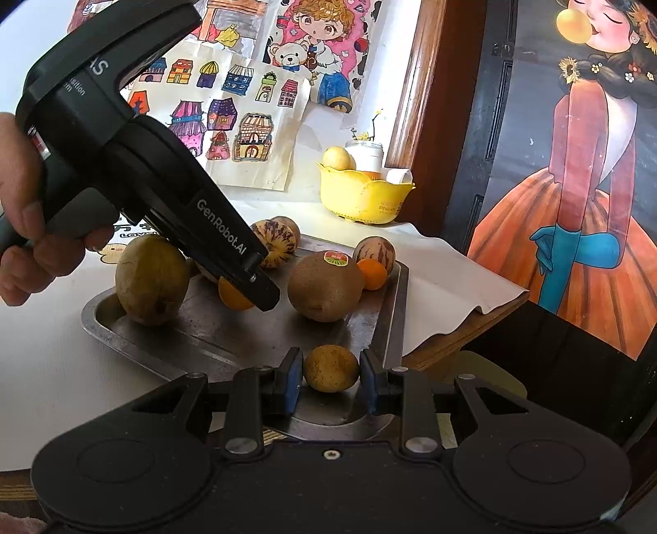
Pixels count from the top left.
Which would a lidar pulse from the camera bounce back from sooner: the painted poster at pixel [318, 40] or the small brownish-yellow fruit at pixel [331, 369]?
The small brownish-yellow fruit

If the photo were flipped upside down, which of the painted poster or the small brownish-yellow fruit at pixel [331, 369] would end up nearer the bottom edge?
The painted poster

